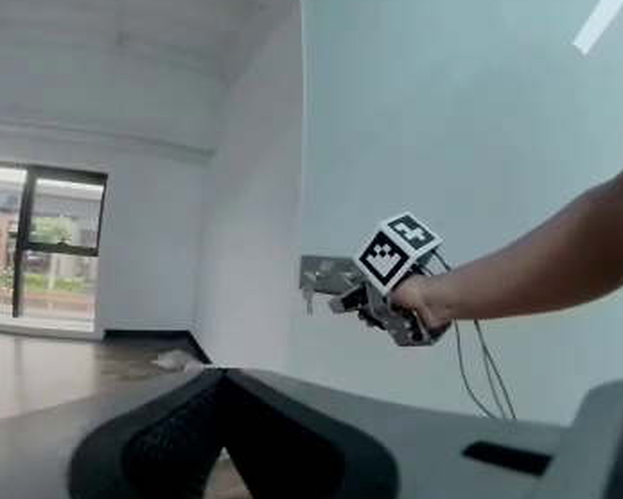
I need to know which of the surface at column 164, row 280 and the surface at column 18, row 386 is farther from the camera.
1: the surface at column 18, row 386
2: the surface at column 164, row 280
2

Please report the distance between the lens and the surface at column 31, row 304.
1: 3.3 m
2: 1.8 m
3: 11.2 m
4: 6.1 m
2

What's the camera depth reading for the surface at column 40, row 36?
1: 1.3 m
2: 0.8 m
1

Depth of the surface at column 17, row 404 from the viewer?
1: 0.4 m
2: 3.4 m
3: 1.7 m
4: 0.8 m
4

